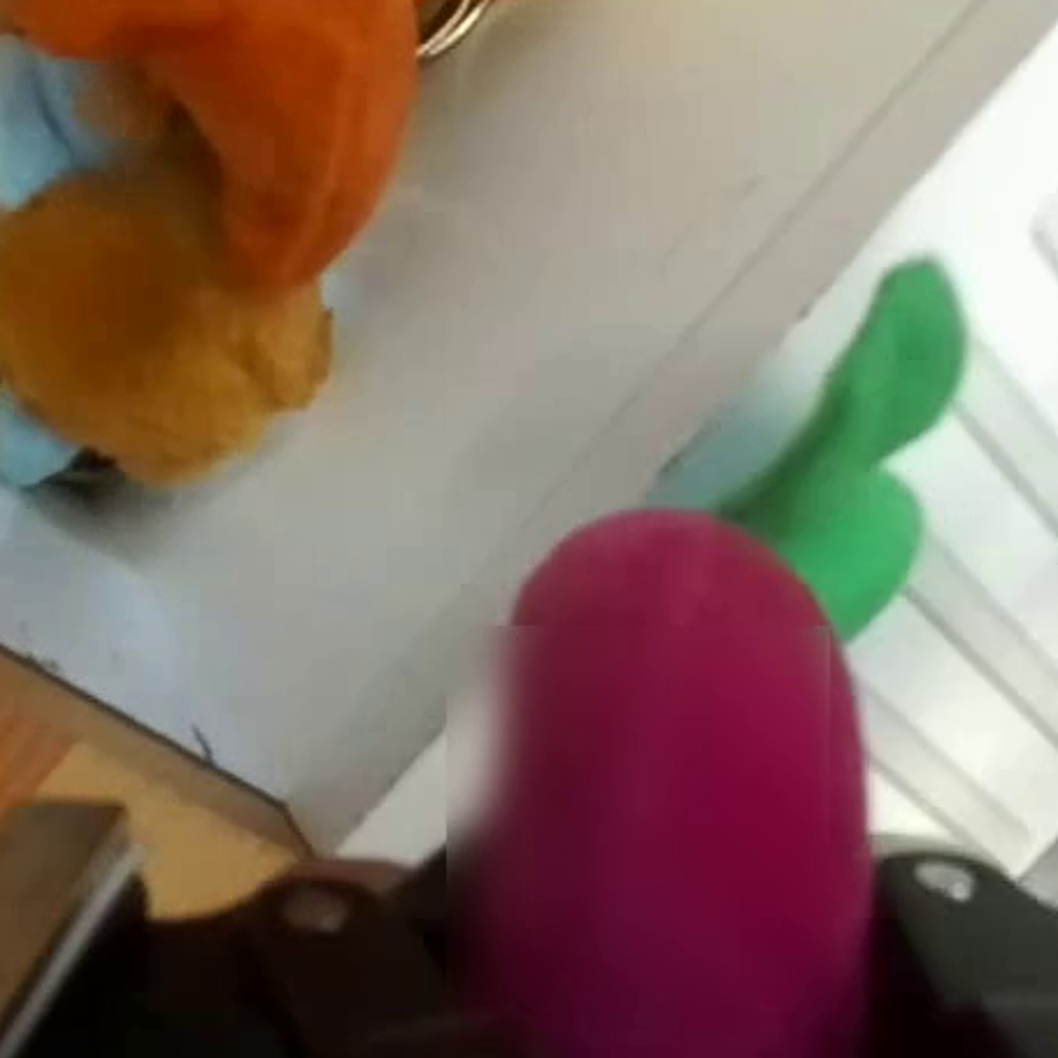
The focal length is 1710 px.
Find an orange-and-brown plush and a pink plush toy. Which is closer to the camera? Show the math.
Orange-and-brown plush: at (273, 12), depth ≈ 17.5 cm
Pink plush toy: at (680, 803), depth ≈ 12.4 cm
Depths: 12.4 < 17.5
Answer: pink plush toy
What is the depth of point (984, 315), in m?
0.189
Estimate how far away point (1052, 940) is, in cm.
12.4
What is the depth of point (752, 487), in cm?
18.7
